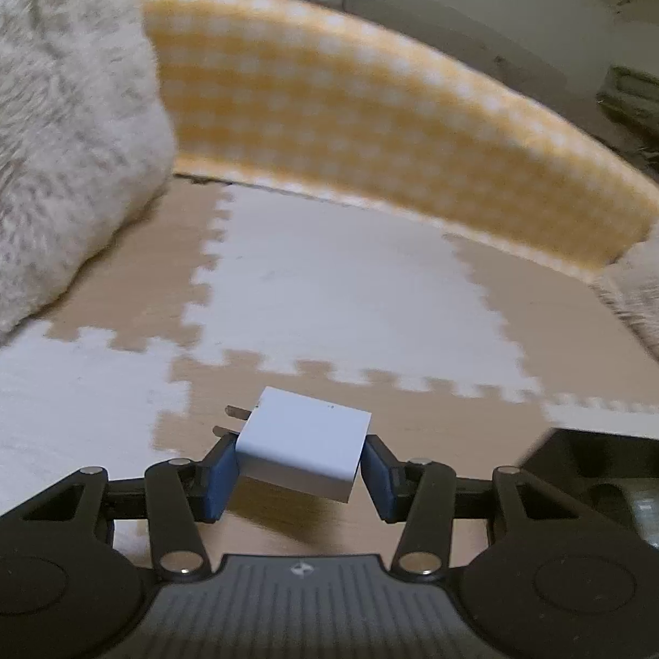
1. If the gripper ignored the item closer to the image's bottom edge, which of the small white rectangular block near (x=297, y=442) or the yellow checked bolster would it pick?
the yellow checked bolster
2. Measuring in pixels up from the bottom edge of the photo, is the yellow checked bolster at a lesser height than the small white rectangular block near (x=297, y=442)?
no
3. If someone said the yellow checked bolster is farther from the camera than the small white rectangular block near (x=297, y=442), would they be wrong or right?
right
